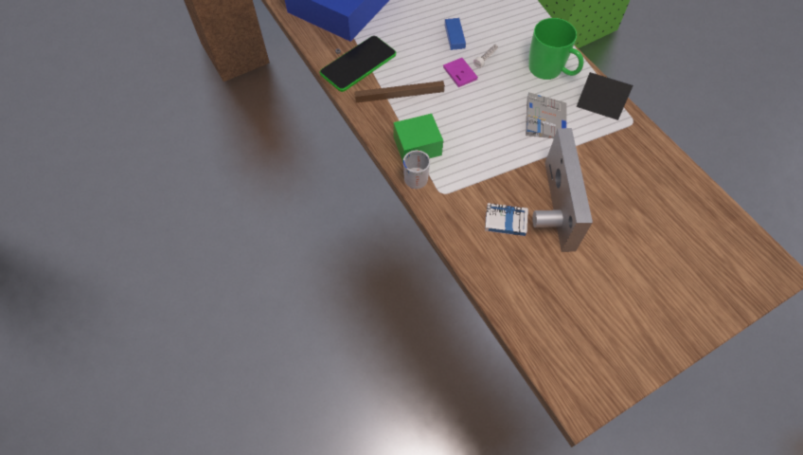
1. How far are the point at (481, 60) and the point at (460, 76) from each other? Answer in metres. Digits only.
0.055
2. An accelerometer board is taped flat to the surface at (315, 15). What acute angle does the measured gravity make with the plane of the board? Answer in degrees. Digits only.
0
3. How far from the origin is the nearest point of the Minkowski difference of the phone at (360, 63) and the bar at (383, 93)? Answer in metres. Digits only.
0.026
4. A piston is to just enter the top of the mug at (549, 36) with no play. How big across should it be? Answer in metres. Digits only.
0.079
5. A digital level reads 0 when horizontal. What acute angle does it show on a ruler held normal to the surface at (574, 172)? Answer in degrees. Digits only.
90
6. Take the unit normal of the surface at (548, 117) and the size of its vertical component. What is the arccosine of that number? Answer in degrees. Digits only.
14
